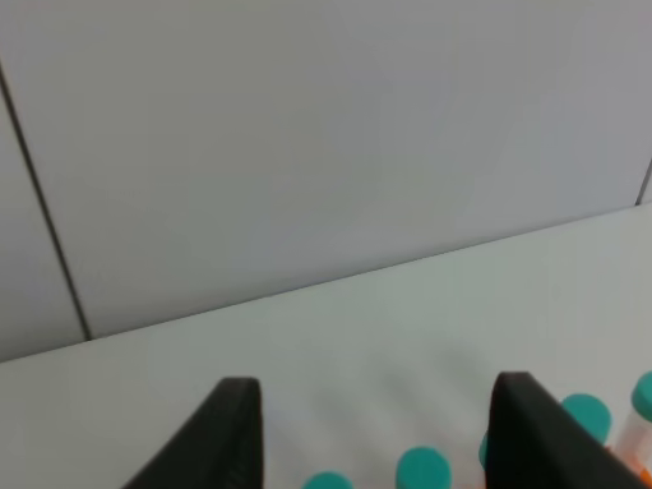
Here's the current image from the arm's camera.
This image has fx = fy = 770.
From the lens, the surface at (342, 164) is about 17.8 inches away.
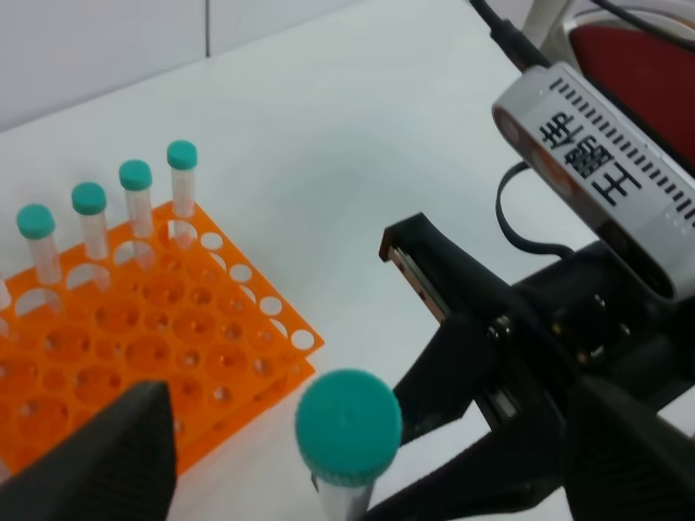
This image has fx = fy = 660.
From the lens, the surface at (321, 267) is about 22.8 inches away.
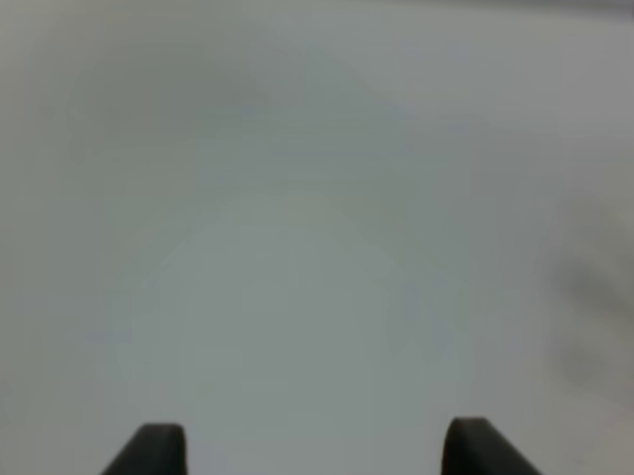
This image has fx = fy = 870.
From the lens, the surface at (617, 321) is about 15.1 inches away.
